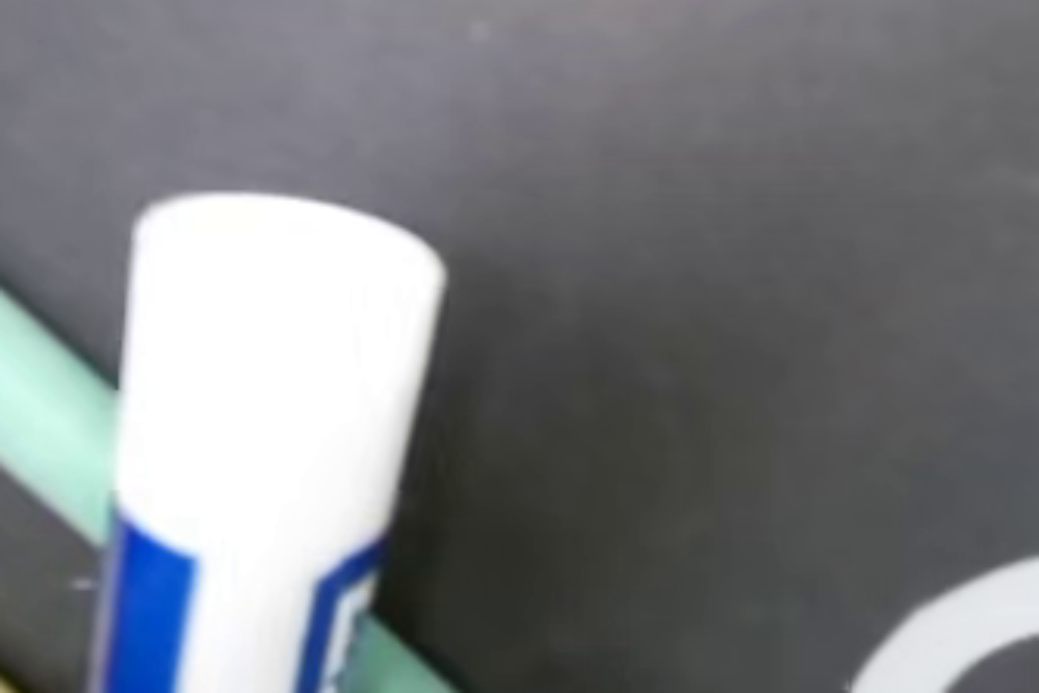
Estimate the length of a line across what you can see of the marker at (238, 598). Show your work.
Physical size: about 1.6 cm
Edge pixels: (106, 586), (367, 611)
Size in the image = sqrt((367 - 106)^2 + (611 - 586)^2) = 262 px
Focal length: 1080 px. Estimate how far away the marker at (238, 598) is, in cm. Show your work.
Depth = focal length * physical size / size in the image = 1080 * 1.6 / 262 = 6.6 cm
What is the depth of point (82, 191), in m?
0.09
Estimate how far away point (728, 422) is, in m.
0.09
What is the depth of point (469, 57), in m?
0.08
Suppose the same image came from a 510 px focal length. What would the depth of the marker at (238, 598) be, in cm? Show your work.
Depth = focal length * physical size / size in the image = 510 * 1.6 / 262 = 3.1 cm
